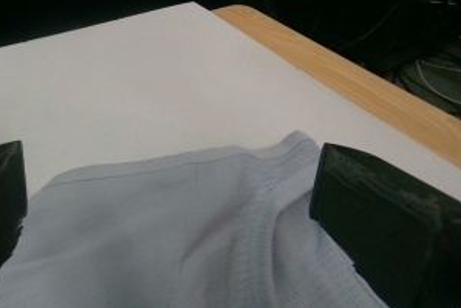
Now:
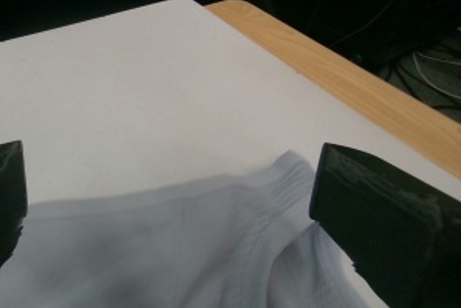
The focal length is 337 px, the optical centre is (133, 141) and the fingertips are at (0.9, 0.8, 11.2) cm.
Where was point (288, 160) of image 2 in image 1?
[294, 138]
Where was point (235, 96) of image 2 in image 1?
[241, 88]
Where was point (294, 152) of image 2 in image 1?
[300, 132]
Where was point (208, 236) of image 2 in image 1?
[219, 195]
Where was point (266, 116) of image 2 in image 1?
[270, 105]
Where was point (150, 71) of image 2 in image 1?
[161, 67]
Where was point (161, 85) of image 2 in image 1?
[171, 79]
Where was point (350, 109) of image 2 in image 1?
[347, 99]
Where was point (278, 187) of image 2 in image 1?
[284, 160]
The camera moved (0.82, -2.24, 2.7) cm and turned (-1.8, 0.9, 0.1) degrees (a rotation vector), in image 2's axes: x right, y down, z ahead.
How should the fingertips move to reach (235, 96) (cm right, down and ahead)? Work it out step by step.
Match in image 1: (241, 88)
Lens distortion: small
Corrected for the turn = (241, 88) rotated by (1.8, -0.9, -0.1) degrees = (236, 77)
Disparity in y = 77 - 96 = -19 px
Pixels from centre = 77 - 141 = -64 px
Depth = (focal length * move down - pixels from centre * move ahead) / disparity = (337 * (-2.24) - (-64) * 2.7) / (-19) = (-754.88 - (-172.8)) / (-19) = -582.08 / (-19) = 30.6 cm
Right of the camera = (x - centre x) * depth / focal length = (235 - 133) * 30.6 / 337 = 9.3 cm
Down from the camera = (y - centre y) * depth / focal length = (96 - 141) * 30.6 / 337 = -4.1 cm
Offset = (right, down, depth) - fingertips = (9.3, -4.1, 30.6) - (0.9, 0.8, 11.2) = (8.4, -4.9, 19.4) cm
Would the fingertips close on that exact spot? no
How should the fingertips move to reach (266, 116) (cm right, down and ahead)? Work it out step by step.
Match in image 1: (270, 105)
Lens distortion: small
Corrected for the turn = (270, 105) rotated by (1.8, -0.9, -0.1) degrees = (264, 94)
Disparity in y = 94 - 116 = -22 px
Pixels from centre = 94 - 141 = -47 px
Depth = (focal length * move down - pixels from centre * move ahead) / disparity = (337 * (-2.24) - (-47) * 2.7) / (-22) = (-754.88 - (-126.9)) / (-22) = -627.98 / (-22) = 28.5 cm
Right of the camera: about 11.4 cm
Down from the camera: about -2.1 cm
Offset = (right, down, depth) - fingertips = (11.4, -2.1, 28.5) - (0.9, 0.8, 11.2) = (10.5, -2.9, 17.3) cm
Would the fingertips close on that exact spot? no
